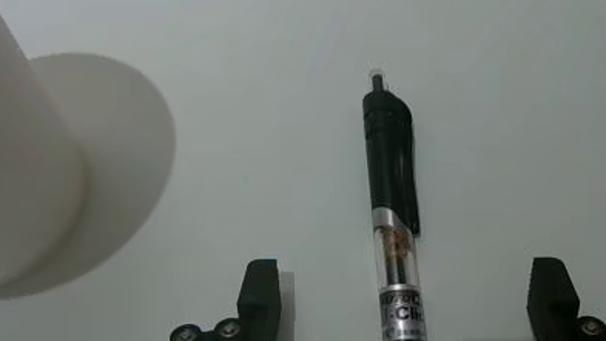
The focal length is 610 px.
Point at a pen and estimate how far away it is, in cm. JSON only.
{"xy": [389, 136], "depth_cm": 20.2}
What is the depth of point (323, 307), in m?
0.183
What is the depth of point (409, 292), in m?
0.177
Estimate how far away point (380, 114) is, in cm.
20.6
